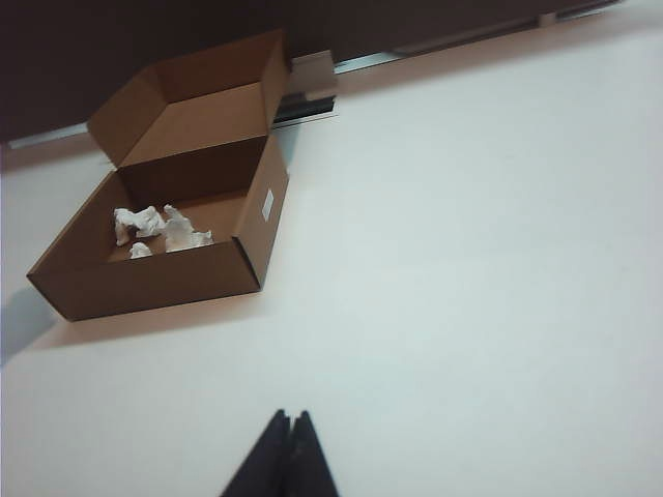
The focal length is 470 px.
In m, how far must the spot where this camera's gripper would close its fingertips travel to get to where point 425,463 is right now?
0.202

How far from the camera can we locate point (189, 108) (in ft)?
2.163

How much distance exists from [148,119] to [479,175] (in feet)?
1.462

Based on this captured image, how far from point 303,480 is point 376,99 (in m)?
0.634

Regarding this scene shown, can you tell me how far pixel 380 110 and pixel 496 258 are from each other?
12.94 inches

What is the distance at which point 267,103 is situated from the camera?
0.525 m

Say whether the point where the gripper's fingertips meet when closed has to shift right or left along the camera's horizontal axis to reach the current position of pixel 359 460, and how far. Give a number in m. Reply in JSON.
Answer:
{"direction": "right", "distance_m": 0.022}

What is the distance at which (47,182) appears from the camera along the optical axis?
0.742 metres

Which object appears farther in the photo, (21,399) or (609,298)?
(21,399)

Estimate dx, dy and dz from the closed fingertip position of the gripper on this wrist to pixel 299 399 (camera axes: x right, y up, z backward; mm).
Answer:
(-17, -67, -227)

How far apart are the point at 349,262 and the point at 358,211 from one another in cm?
7.5

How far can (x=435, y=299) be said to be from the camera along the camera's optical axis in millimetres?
358

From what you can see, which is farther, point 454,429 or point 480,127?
point 480,127

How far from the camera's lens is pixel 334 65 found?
777 millimetres

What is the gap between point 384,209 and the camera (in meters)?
0.463

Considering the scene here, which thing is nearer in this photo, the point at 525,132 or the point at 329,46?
the point at 525,132

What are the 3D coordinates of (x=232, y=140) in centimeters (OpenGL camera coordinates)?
(-11.9, 12.1, -53.4)

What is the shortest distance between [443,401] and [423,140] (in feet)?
1.093

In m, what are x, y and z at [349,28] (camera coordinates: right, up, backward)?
(0.018, 0.330, -0.715)

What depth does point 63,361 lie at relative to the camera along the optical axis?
415mm

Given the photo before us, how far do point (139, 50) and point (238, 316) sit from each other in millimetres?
572

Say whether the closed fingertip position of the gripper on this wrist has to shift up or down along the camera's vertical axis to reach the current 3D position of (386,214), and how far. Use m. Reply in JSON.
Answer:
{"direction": "up", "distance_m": 0.068}

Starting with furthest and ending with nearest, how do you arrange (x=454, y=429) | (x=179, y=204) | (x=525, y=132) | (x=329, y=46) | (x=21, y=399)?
1. (x=329, y=46)
2. (x=179, y=204)
3. (x=525, y=132)
4. (x=21, y=399)
5. (x=454, y=429)

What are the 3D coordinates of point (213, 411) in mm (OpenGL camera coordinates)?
(-87, -116, -334)

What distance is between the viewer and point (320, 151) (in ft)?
1.931

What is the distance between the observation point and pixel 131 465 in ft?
1.044

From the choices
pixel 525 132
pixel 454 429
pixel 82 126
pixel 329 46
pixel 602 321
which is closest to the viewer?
pixel 454 429
